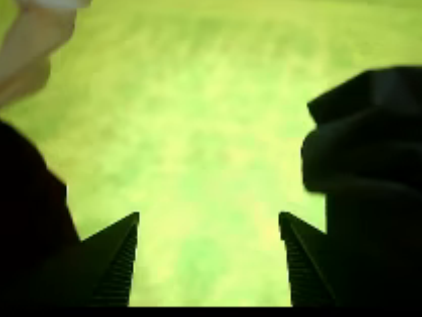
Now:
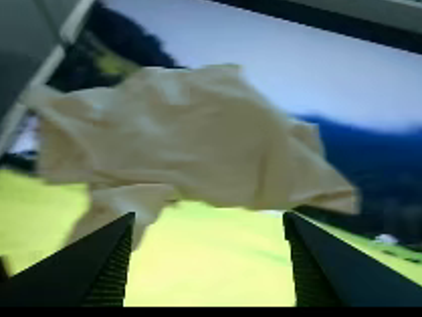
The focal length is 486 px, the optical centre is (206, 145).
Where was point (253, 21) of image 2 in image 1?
out of view
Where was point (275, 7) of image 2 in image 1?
out of view
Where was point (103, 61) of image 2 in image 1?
out of view
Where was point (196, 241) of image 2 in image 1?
[158, 0]
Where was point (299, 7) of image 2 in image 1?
out of view
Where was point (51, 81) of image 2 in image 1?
out of view
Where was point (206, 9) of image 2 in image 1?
out of view
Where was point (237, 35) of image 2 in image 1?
out of view
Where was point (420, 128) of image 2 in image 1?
out of view
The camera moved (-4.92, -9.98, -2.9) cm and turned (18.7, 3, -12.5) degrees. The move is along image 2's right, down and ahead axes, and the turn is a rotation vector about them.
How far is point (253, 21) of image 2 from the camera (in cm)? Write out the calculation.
Same point in image 1: out of view, so can't triangulate
Depth ≈ 74.2 cm
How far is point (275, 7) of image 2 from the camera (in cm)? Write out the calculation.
Same point in image 1: out of view, so can't triangulate
Depth ≈ 75.5 cm
